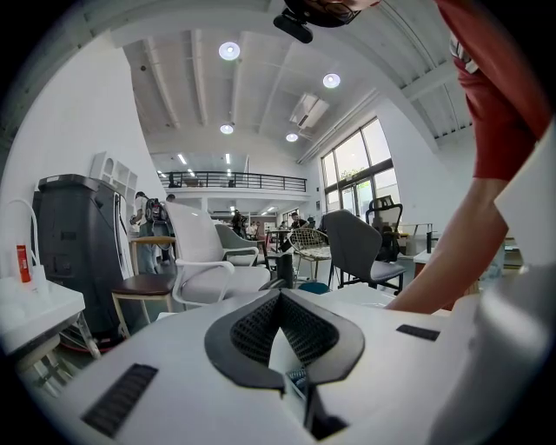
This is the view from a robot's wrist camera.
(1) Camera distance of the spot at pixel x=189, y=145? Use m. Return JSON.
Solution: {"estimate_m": 4.524}
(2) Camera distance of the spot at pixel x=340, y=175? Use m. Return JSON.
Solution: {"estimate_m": 4.791}
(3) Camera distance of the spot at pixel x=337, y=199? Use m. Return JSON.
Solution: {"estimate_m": 5.097}
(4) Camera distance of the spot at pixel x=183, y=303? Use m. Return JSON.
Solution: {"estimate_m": 0.535}
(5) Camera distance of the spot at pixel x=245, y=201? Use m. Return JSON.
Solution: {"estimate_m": 5.767}
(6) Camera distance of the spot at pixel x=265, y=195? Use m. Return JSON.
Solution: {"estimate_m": 5.658}
